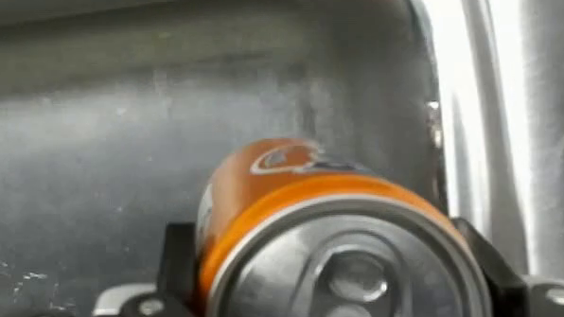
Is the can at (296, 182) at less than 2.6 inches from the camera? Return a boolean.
false
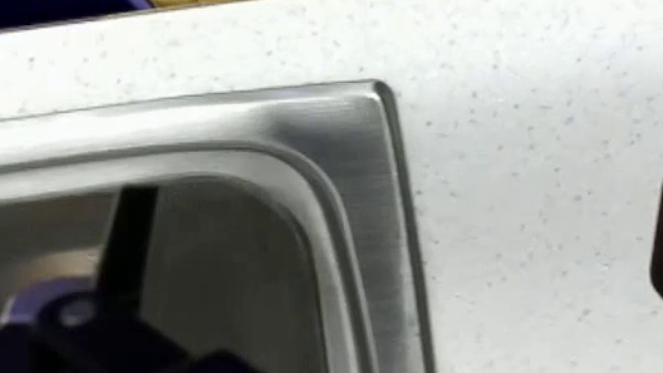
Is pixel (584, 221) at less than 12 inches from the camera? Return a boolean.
false
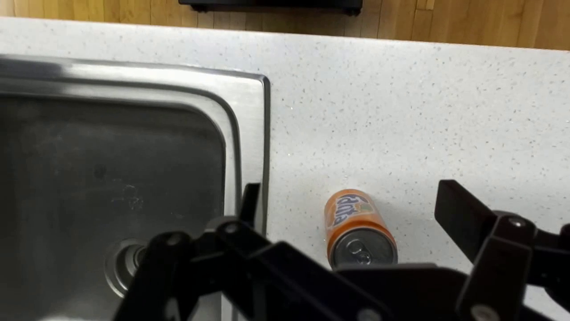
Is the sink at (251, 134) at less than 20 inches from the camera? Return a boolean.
true
